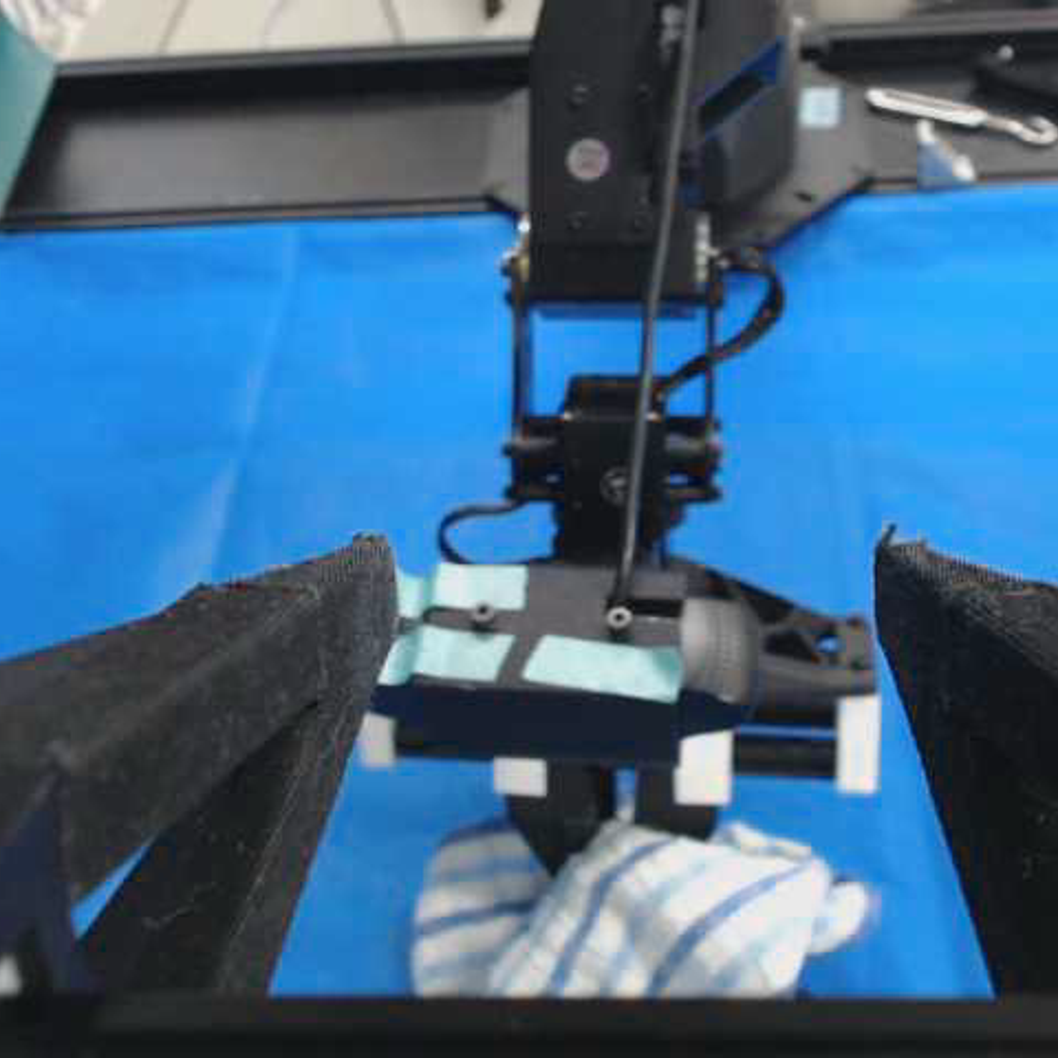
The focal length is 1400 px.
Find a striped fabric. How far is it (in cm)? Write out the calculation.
Location: (651, 913)
Opposite edges: (417, 908), (876, 908)
Apparent span = 876 - 417 = 459 px
True span ~ 14.4 cm
Depth = focal length * true span / apparent span = 1400 * 14.4 / 459 = 43.9 cm
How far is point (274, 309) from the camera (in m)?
0.703
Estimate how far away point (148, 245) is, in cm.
74.6
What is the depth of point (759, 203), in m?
0.717
